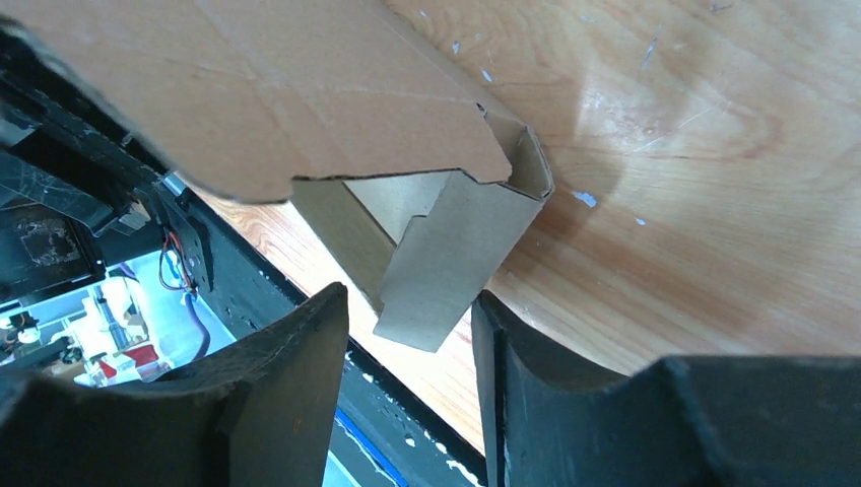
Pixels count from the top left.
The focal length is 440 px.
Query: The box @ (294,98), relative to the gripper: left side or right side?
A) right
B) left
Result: B)
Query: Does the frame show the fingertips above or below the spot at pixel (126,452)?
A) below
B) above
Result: B)
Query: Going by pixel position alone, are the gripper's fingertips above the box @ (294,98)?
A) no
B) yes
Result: A)
